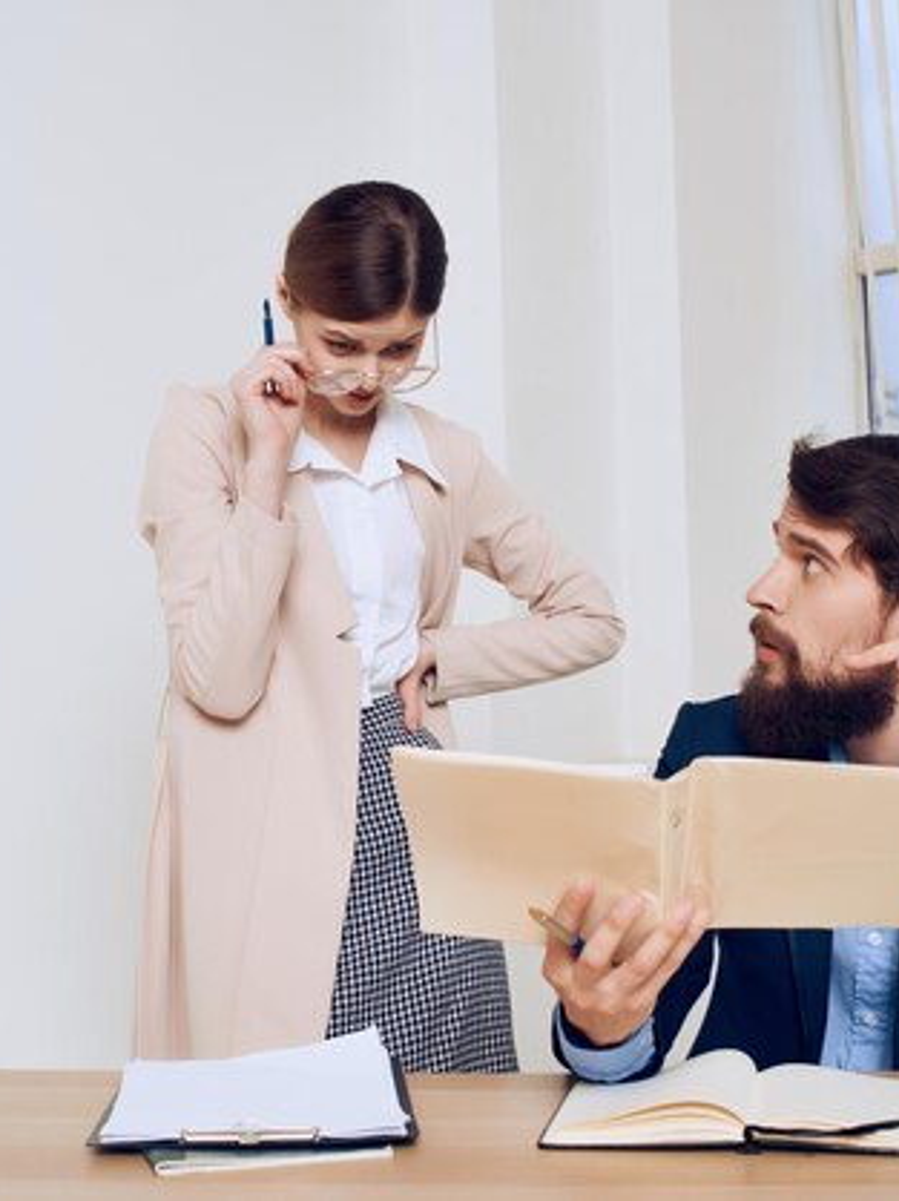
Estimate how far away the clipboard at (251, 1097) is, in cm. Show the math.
Opposite edges: (87, 1142), (411, 1101)
Actual size ≈ 24.7 cm
Apparent size = √((411 − 87)² + (1142 − 1101)²) = 327 px
Focal length ≈ 1670 px
Depth = focal length × actual size / apparent size = 1670 × 24.7 / 327 = 126.1 cm
